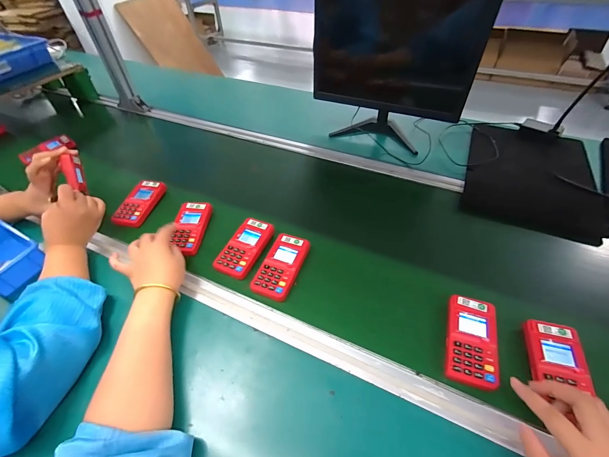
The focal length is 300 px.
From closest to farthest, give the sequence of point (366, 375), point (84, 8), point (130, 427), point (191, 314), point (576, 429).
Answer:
point (576, 429) → point (130, 427) → point (366, 375) → point (191, 314) → point (84, 8)

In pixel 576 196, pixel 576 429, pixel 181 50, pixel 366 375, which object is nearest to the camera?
pixel 576 429

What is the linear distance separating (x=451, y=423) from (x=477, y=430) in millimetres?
29

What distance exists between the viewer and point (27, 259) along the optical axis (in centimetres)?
50.9

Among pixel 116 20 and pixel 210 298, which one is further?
pixel 116 20

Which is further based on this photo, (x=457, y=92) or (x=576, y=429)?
(x=457, y=92)

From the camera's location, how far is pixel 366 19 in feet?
4.26

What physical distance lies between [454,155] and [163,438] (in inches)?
30.69

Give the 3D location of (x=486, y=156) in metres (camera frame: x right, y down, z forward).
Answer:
(0.436, -0.172, 0.719)

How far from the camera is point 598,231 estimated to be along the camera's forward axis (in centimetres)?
56.7

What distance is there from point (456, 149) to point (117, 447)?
840 mm

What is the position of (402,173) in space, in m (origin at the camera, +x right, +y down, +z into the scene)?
(0.227, -0.128, 0.698)

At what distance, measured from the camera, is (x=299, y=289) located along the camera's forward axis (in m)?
0.80

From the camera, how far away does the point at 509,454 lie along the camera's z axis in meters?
0.34

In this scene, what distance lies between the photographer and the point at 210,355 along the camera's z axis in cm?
42.6

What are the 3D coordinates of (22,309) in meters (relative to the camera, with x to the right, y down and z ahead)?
(-0.387, 0.111, 0.412)

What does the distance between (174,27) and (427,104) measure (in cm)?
219.2

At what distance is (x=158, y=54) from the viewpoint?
2.14 m

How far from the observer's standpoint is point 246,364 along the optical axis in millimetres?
424

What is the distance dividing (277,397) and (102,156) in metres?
0.83

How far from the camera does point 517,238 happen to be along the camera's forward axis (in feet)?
2.49

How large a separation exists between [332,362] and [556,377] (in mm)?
283

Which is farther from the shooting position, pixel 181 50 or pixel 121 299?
pixel 181 50
